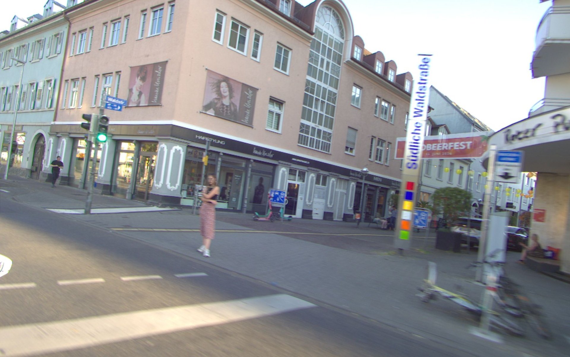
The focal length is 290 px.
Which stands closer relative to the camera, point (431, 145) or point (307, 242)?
point (307, 242)

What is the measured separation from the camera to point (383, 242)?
40.2ft

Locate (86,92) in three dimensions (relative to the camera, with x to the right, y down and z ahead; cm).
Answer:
(-1230, -554, 1804)

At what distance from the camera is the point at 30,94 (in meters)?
22.9

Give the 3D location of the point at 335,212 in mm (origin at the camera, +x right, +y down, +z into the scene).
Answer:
(3551, 1820, 21292)

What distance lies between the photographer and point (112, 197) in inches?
624

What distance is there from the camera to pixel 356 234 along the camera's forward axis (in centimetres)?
1391

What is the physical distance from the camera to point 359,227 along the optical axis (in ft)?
61.7

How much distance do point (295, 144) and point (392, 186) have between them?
11.2 m

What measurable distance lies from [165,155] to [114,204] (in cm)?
300

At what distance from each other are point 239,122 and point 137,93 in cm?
544

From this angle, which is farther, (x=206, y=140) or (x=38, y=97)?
(x=38, y=97)

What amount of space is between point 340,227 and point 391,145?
36.3 feet

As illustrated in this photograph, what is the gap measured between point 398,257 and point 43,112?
25.1m

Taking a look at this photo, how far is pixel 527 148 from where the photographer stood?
851cm

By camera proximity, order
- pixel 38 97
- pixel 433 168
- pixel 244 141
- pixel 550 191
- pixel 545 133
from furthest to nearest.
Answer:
1. pixel 433 168
2. pixel 38 97
3. pixel 244 141
4. pixel 550 191
5. pixel 545 133

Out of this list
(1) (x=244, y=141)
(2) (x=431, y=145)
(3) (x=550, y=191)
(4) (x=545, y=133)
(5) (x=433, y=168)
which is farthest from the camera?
(5) (x=433, y=168)

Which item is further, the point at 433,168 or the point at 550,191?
the point at 433,168

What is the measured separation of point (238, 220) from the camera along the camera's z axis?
13039 mm

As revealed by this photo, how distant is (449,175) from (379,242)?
80.5 feet

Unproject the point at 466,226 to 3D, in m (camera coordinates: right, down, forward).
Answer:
(8.63, 1.85, 14.02)

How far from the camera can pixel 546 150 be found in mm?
8528

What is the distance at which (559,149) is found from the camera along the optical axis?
8.24 meters
